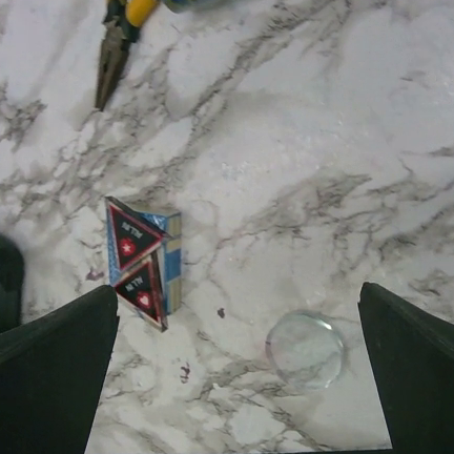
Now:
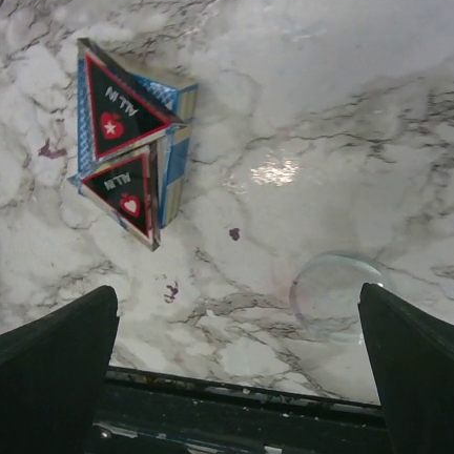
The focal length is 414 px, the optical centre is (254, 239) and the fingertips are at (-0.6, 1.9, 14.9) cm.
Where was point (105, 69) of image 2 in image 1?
[122, 212]
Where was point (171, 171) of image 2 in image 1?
[170, 272]
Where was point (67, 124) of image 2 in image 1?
[103, 254]
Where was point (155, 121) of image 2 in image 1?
[153, 238]
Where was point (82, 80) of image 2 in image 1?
[109, 222]
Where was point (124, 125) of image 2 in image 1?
[135, 245]
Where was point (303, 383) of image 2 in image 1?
[299, 440]
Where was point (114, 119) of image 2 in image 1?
[128, 242]
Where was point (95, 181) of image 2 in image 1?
[120, 287]
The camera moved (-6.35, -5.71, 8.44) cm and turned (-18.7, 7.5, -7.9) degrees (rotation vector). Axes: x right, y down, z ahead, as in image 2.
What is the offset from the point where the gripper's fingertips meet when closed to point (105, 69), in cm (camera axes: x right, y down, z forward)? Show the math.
Same point in image 1: (122, 212)
Lens distortion: small
With the camera's turn undone = (122, 212) rotated by (18.7, -7.5, 7.9) degrees = (60, 37)
Shift in x = 60 - 105 = -45 px
Pixels from centre = 60 - 254 = -194 px
Depth = (focal length * move right - pixels from centre * move ahead) / shift = (414 * (-6.35) - (-194) * 8.44) / (-45) = (-2628.9 - (-1637.36)) / (-45) = -991.54 / (-45) = 22.0 cm
Right of the camera = (x - centre x) * depth / focal length = (105 - 254) * 22.0 / 414 = -7.9 cm
Down from the camera = (y - centre y) * depth / focal length = (69 - 239) * 22.0 / 414 = -9.0 cm
From the fingertips = (right, down, depth) - fingertips = (-7.9, -9.0, 22.0) - (-0.6, 1.9, 14.9) = (-7.3, -10.9, 7.1) cm
Would the fingertips close on that exact spot? no
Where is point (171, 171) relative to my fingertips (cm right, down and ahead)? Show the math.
Same point in image 1: (170, 272)
Lens distortion: small
With the camera's turn undone = (170, 272) rotated by (18.7, -7.5, 7.9) degrees = (113, 117)
Shift in x = 113 - 171 = -58 px
Pixels from centre = 113 - 254 = -141 px
Depth = (focal length * move right - pixels from centre * move ahead) / shift = (414 * (-6.35) - (-141) * 8.44) / (-58) = (-2628.9 - (-1190.04)) / (-58) = -1438.86 / (-58) = 24.8 cm
Right of the camera = (x - centre x) * depth / focal length = (171 - 254) * 24.8 / 414 = -5.0 cm
Down from the camera = (y - centre y) * depth / focal length = (171 - 239) * 24.8 / 414 = -4.1 cm
From the fingertips = (right, down, depth) - fingertips = (-5.0, -4.1, 24.8) - (-0.6, 1.9, 14.9) = (-4.4, -6.0, 9.9) cm
Would the fingertips close on that exact spot? no
